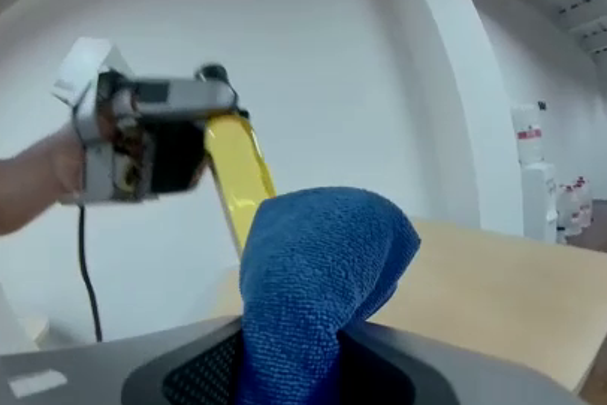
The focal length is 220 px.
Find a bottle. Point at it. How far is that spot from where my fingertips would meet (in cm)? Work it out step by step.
Where the fingertips would meet: pixel (276, 313), depth ~ 10.7 cm
Bottle: pixel (235, 171), depth ~ 16.8 cm
Ahead = object depth - fingertip depth = 16.8 - 10.7 = 6.1 cm
Right of the fingertips ~ -3.5 cm
Down from the fingertips ~ -8.1 cm
Total distance = sqrt(ahead**2 + right**2 + down**2) = sqrt(6.1**2 + (-3.5)**2 + (-8.1)**2) = 10.7 cm
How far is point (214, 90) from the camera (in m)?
0.152
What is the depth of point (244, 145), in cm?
17.0
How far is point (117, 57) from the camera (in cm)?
15.2
